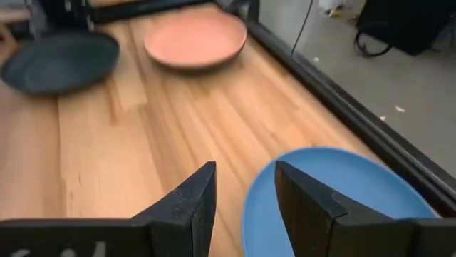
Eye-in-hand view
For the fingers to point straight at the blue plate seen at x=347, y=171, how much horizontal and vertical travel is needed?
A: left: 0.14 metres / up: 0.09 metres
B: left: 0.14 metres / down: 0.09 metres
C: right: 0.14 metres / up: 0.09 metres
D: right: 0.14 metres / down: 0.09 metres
D
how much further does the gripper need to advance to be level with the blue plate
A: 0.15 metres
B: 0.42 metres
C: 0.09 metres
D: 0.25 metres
A
